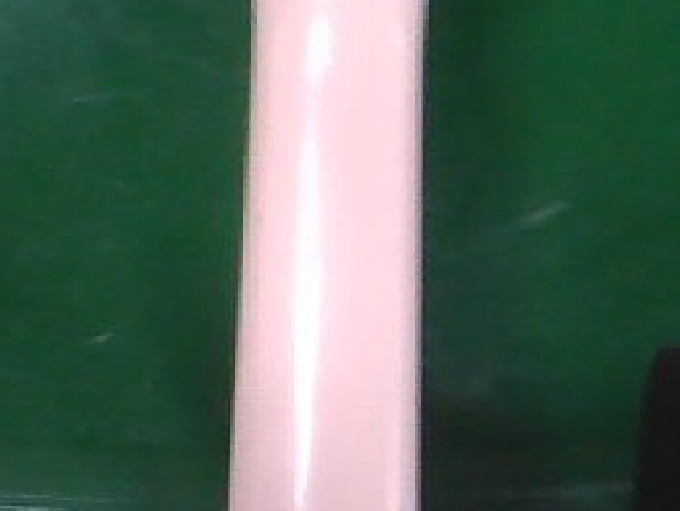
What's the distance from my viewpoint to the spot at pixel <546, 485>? Somewhere near 25 centimeters.
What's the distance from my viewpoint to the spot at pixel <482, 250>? Somewhere near 25 centimeters.
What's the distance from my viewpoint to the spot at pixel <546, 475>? Somewhere near 25 centimeters.
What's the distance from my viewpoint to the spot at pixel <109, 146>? Somewhere near 25 centimeters.
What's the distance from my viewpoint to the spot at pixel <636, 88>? Somewhere near 25 centimeters.
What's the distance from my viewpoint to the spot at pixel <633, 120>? Somewhere near 25 centimeters.
